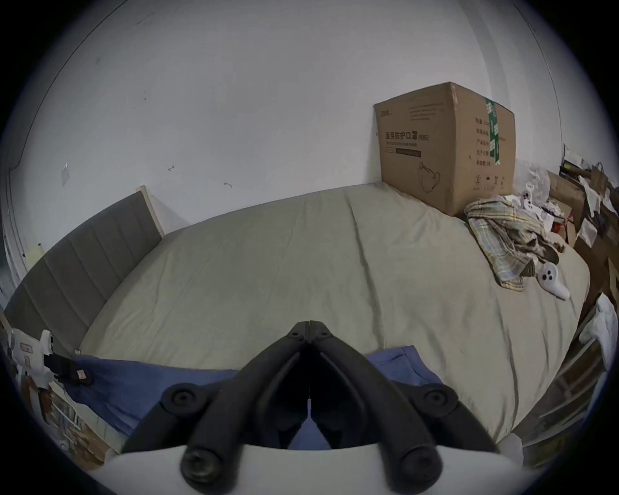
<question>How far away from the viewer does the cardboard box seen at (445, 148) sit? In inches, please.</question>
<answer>18.7in</answer>
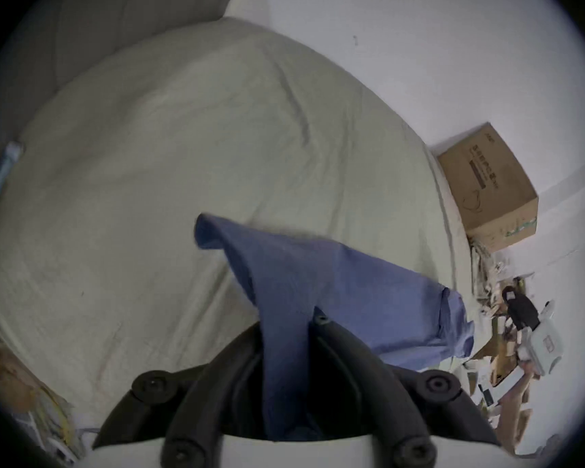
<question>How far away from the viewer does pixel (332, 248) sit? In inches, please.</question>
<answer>9.1in</answer>
